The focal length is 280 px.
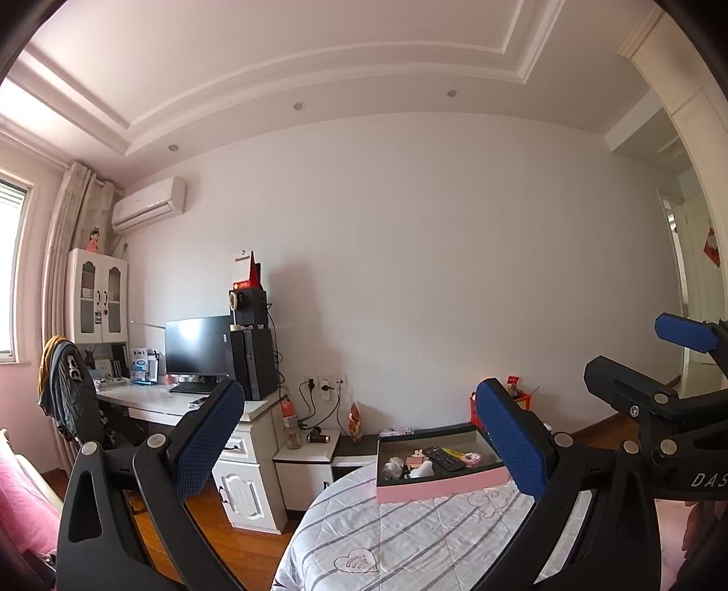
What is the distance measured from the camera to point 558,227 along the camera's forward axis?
1598mm

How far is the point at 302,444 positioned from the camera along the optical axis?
1362 mm

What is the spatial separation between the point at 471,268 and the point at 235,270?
1.40 meters

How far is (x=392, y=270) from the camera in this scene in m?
1.65

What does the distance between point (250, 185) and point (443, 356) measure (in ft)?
5.68

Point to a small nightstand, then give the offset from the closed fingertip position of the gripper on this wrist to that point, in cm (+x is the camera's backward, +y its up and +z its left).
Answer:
[307,459], offset (-107.0, -75.2, 24.3)

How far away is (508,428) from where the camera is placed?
0.261 feet

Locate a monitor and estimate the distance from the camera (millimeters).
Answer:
(198,346), 1534 millimeters

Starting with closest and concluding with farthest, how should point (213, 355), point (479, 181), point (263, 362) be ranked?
point (263, 362), point (213, 355), point (479, 181)

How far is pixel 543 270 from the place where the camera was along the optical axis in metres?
1.58

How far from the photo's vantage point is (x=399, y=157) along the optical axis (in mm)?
1733

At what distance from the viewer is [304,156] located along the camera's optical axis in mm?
1788

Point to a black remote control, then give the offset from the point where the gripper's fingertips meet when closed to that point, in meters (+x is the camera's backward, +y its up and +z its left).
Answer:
[444, 458], offset (-0.411, -0.327, -0.197)

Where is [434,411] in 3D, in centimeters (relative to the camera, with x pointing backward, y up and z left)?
(-154.7, -67.2, -46.1)

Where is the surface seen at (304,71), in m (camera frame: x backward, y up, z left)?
(-1.340, 1.469, 0.340)

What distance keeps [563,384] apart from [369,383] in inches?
53.46

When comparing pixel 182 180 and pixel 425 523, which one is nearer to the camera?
pixel 425 523

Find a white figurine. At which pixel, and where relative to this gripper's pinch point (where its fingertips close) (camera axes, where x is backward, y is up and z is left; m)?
[421,468], offset (-0.375, -0.325, -0.136)

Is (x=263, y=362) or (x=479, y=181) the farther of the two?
(x=479, y=181)

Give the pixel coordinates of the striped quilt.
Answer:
[410,541]

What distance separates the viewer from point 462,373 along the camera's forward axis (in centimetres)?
155.8

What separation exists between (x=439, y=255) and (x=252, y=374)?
4.133 ft

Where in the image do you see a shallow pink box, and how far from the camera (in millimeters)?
(439, 489), 454 millimeters
